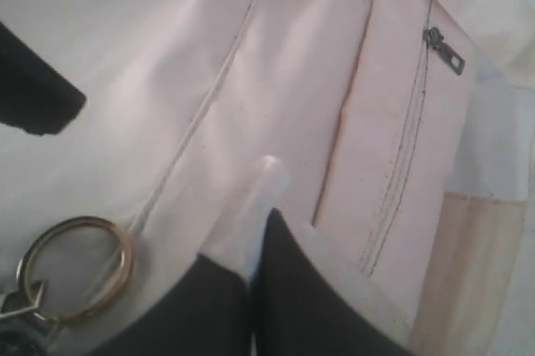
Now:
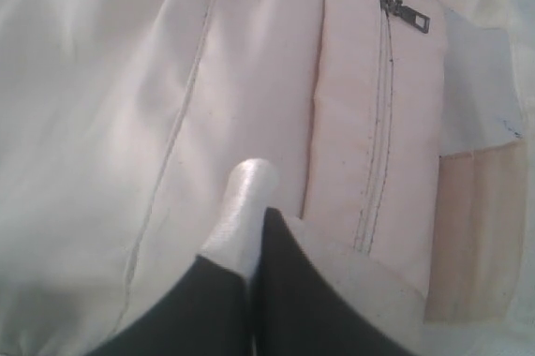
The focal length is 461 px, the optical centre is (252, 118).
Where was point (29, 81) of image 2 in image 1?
out of view
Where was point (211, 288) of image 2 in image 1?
on the gripper
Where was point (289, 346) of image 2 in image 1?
on the gripper
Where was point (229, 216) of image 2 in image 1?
moved
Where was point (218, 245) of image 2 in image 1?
moved
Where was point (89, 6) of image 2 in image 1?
out of view
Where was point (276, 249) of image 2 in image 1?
on the gripper
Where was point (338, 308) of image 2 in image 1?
on the gripper
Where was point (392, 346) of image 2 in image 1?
on the gripper
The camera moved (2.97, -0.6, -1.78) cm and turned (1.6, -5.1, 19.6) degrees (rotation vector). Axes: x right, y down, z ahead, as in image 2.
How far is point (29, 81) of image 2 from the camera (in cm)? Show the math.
In image 1: out of view, so can't triangulate
Estimated depth ≈ 27.2 cm
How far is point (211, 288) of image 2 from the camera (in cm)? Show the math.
In image 1: it moves with the camera, so can't triangulate
Estimated depth ≈ 7.8 cm
